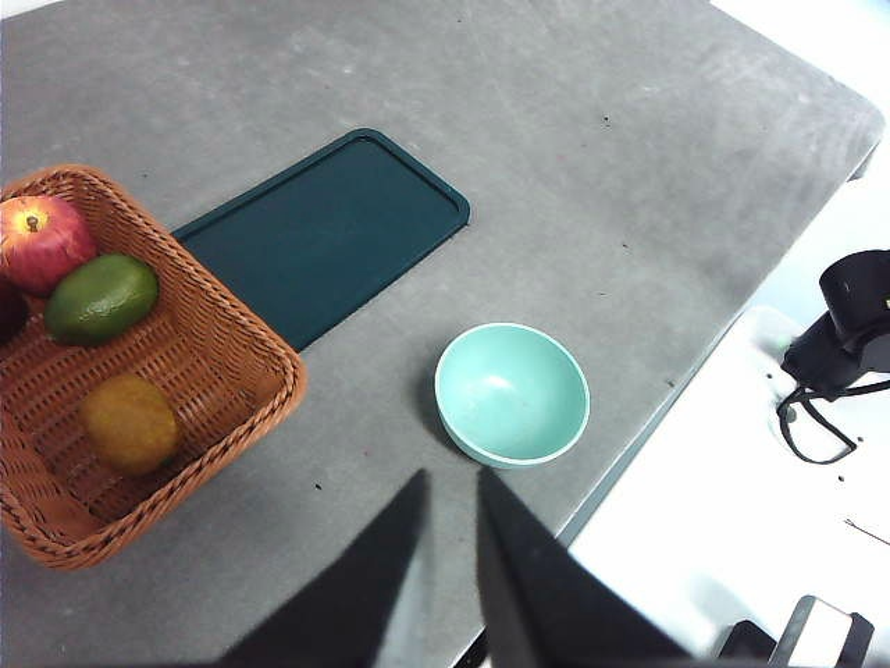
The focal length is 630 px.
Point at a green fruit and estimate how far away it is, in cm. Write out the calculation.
Pixel: (100, 298)
Edge pixels: (78, 269), (122, 333)
Apparent size = sqrt((122 - 78)**2 + (333 - 269)**2) = 78 px
Physical size ~ 5.4 cm
Depth = focal length * physical size / apparent size = 630 * 5.4 / 78 = 43.6 cm
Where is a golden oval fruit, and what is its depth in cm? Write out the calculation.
Pixel: (131, 423)
Edge pixels: (105, 382), (157, 468)
Apparent size = sqrt((157 - 105)**2 + (468 - 382)**2) = 100 px
Physical size ~ 6.7 cm
Depth = focal length * physical size / apparent size = 630 * 6.7 / 100 = 42.2 cm
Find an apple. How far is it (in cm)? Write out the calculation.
Pixel: (41, 238)
Edge pixels: (49, 196), (49, 292)
Apparent size = 292 - 196 = 96 px
Physical size ~ 7.1 cm
Depth = focal length * physical size / apparent size = 630 * 7.1 / 96 = 46.6 cm
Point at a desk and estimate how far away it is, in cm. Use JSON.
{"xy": [626, 153], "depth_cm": 73.4}
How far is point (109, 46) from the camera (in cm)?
68.6
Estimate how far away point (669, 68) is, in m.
0.84
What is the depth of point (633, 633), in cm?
7.0
